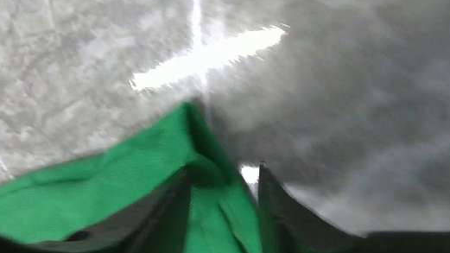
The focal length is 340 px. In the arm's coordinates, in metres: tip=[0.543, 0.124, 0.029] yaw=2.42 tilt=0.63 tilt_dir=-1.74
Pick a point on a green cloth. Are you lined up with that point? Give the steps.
Green cloth: at (50, 203)
Spot straight below the gripper: (230, 166)
Error right in the image ~ -0.115 m
Error up in the image ~ -0.042 m
Image right, in the arm's axes = (cos(yaw), sin(yaw)) = (cos(2.42), sin(2.42)) = (-0.751, 0.661)
Image up, in the arm's axes = (-sin(yaw), cos(yaw)) = (-0.661, -0.751)
Move = error right * image right + error up * image up = -0.115 * (-0.751, 0.661) + (-0.042) * (-0.661, -0.751) = (0.114, -0.044) m
Target = tip + move = (0.543, 0.124) + (0.114, -0.044) = (0.657, 0.080) m
Length of the move = sqrt(0.114**2 + (-0.044)**2) = 0.122 m
Lined up (within 0.02 m)? 0.122 >= 0.02, so no
